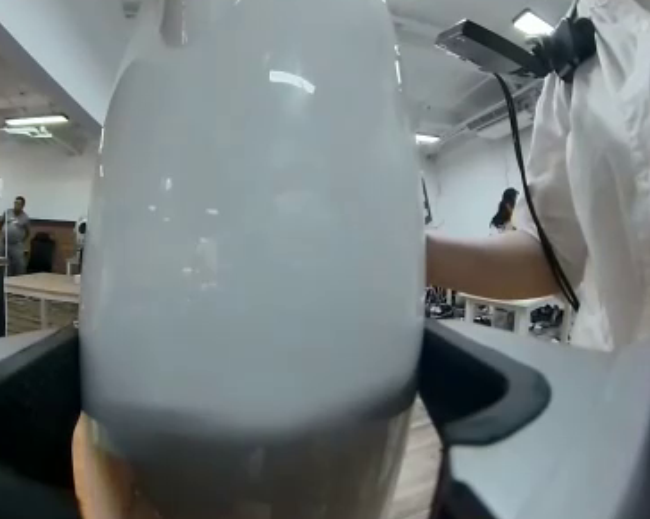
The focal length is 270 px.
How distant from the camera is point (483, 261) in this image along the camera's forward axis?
0.332 m

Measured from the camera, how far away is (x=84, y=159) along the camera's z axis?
3.560 m

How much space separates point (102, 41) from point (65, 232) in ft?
13.477

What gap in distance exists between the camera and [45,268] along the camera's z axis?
11.455 ft

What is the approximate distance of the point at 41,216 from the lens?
332.8cm

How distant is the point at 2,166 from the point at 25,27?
5.273 metres

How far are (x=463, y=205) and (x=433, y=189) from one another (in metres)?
0.937

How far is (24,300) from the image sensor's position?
2.792 meters

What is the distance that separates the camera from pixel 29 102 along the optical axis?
86.94 inches

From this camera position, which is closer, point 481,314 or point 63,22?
point 63,22

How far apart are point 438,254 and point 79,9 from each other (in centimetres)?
261.2

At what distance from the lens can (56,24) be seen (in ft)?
2.370

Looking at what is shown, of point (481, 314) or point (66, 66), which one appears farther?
point (481, 314)

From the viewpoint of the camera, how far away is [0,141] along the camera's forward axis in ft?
8.486

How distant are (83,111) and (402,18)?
3321 mm

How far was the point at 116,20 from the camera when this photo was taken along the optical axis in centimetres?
139.5

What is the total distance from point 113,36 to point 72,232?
4.009m

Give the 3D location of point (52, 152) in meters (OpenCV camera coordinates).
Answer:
(-5.183, -1.877, 3.222)

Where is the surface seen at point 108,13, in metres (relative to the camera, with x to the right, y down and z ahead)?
(-1.806, -2.150, 1.226)

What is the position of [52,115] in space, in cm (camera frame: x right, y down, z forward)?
(-399.5, -203.5, 231.0)
